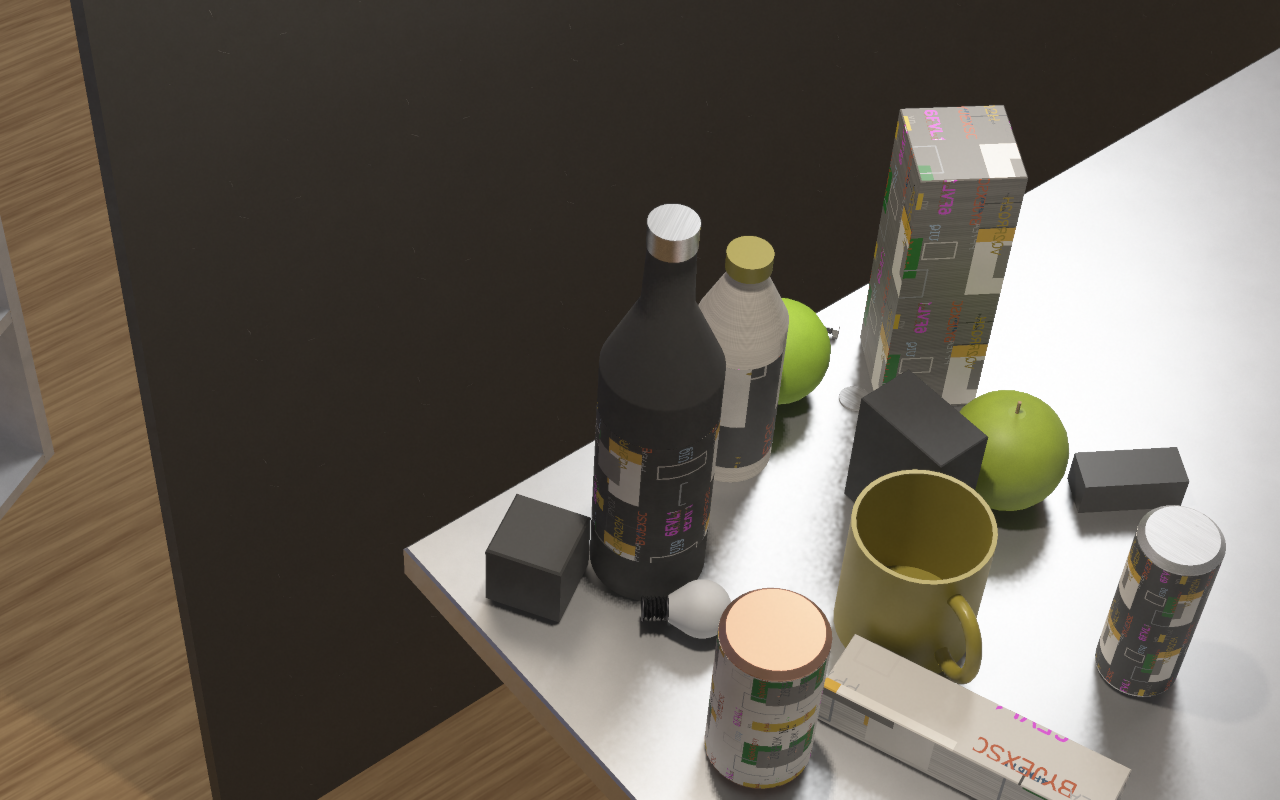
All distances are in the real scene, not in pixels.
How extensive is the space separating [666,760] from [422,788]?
0.99 metres

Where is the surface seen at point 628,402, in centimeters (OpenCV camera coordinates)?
(-0.7, 0.1, 130.2)

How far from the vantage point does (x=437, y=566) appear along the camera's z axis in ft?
4.75

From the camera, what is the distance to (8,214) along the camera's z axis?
9.311 ft

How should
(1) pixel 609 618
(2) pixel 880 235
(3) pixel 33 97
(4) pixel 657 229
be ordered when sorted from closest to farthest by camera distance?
(4) pixel 657 229
(1) pixel 609 618
(2) pixel 880 235
(3) pixel 33 97

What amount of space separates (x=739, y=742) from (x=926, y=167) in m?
0.38

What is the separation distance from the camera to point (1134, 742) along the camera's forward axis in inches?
54.35

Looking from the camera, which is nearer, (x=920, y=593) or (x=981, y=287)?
(x=920, y=593)

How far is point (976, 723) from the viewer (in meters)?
1.34

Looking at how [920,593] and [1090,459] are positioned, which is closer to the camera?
[920,593]

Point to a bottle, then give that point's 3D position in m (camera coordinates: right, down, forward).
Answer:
(749,356), at (0.070, -0.028, 1.414)

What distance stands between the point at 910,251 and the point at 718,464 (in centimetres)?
19.4

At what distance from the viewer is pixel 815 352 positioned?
1515 mm

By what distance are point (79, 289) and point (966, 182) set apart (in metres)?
1.63

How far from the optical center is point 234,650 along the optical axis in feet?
6.62

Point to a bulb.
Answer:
(690,608)

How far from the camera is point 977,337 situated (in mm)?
1511

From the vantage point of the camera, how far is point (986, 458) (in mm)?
1452

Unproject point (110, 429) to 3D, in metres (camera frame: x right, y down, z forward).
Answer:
(-0.622, 0.035, 2.605)
